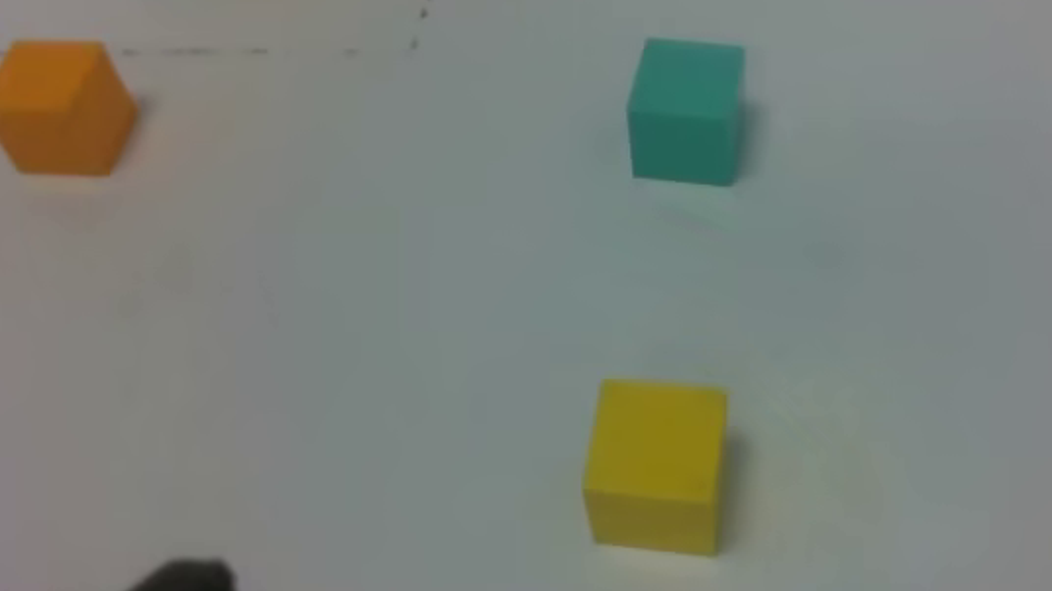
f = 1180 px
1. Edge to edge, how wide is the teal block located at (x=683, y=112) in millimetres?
40
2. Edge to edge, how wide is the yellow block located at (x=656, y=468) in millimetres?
37
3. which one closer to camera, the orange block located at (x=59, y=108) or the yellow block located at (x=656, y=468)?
yellow block
